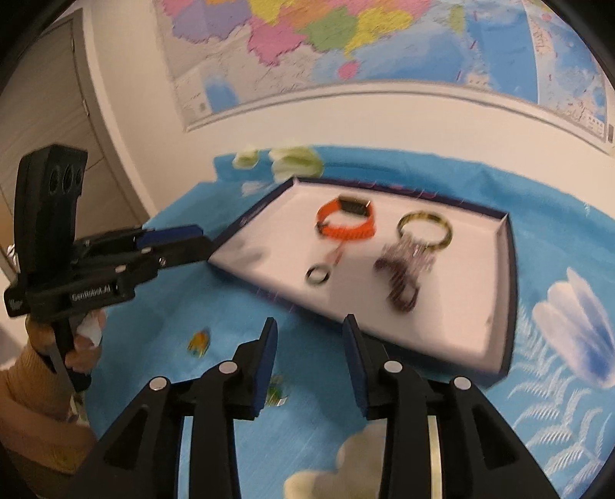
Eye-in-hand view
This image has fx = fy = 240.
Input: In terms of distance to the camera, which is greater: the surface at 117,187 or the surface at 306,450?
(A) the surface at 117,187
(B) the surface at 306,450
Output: (A) the surface at 117,187
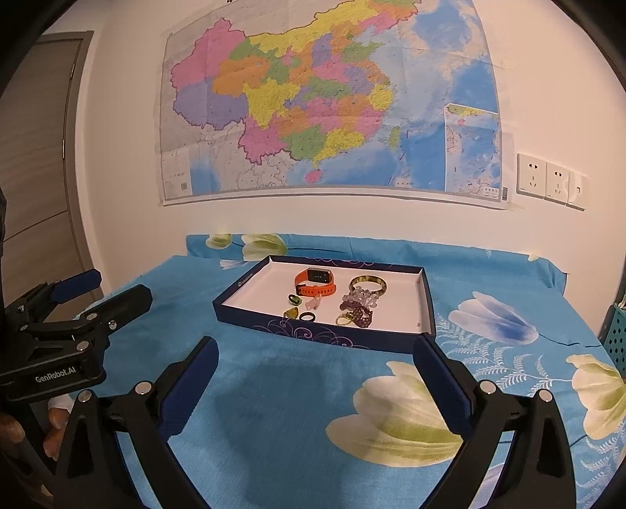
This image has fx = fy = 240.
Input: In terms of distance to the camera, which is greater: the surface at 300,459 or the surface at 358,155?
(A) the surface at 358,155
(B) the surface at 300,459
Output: (A) the surface at 358,155
